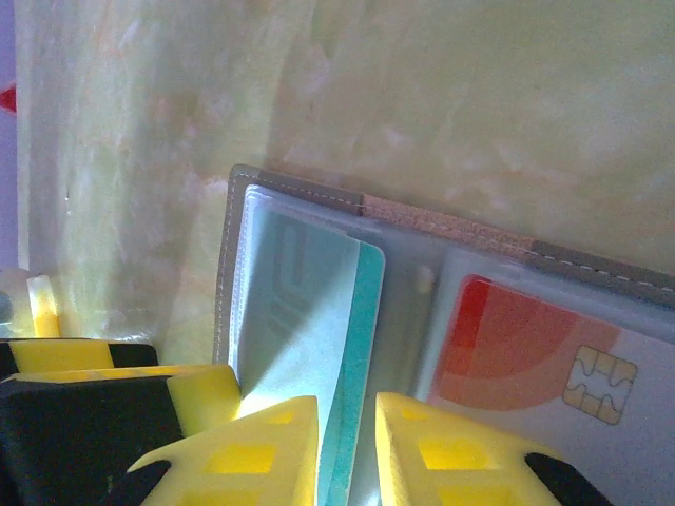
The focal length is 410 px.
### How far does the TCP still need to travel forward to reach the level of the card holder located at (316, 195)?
The along-axis distance from the fingertips to the card holder located at (316, 195) works out to 5.2 cm.

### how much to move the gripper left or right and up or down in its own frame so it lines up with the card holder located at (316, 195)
To center the card holder located at (316, 195) on the tool axis, the gripper moves 0.9 cm to the left and 3.6 cm up.

